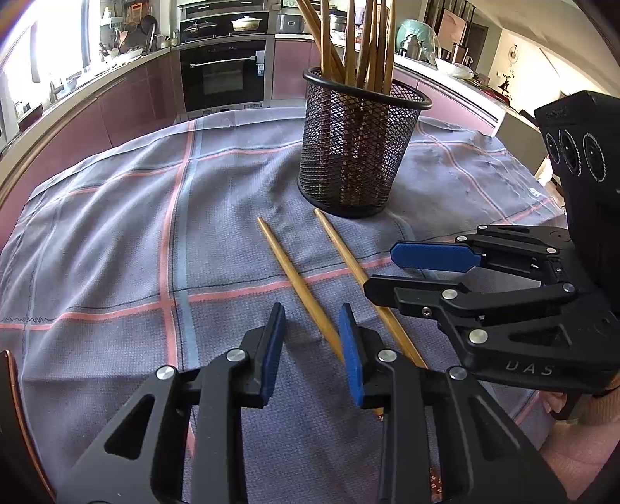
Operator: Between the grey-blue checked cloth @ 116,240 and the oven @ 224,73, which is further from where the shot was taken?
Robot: The oven.
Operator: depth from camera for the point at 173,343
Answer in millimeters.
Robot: About 106 millimeters.
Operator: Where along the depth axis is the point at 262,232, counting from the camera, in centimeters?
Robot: About 15.8 centimeters.
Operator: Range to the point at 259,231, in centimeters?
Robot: About 15.8 centimeters.
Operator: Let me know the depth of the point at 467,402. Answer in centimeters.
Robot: About 4.9 centimeters.
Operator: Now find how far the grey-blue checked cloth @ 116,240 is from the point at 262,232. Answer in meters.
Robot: About 0.116 meters.
